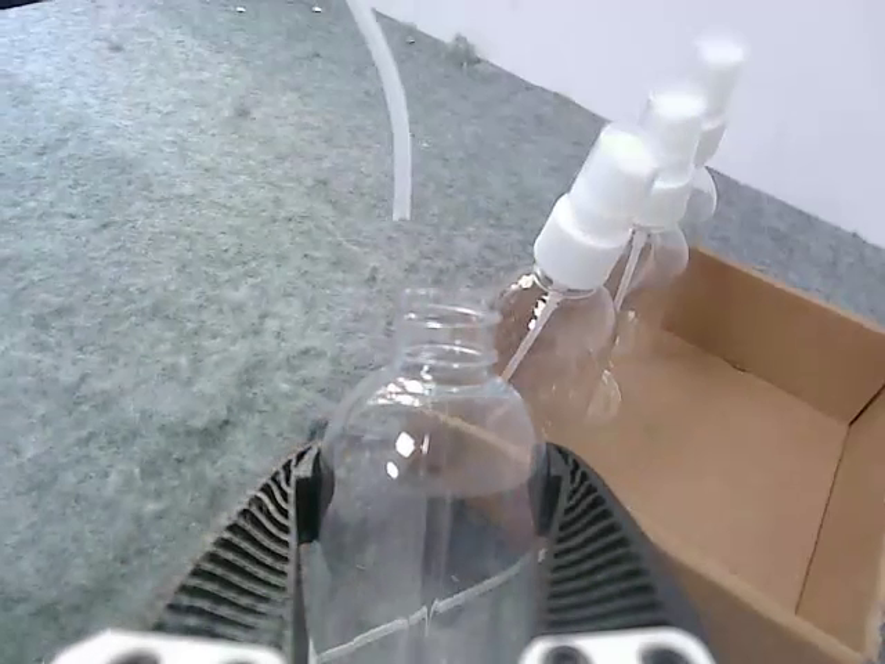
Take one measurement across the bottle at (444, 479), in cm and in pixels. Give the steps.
Actual size ~ 3.8 cm
Opposite edges: (332, 473), (537, 485)
Apparent size = sqrt((537 - 332)**2 + (485 - 473)**2) = 205 px
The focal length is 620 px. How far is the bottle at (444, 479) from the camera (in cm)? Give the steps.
Distance = focal length * actual size / apparent size = 620 * 3.8 / 205 = 11.5 cm
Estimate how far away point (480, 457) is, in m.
0.113
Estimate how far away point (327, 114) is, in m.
0.413
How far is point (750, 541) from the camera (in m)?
0.246
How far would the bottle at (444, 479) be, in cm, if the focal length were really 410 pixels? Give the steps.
Distance = focal length * actual size / apparent size = 410 * 3.8 / 205 = 7.6 cm
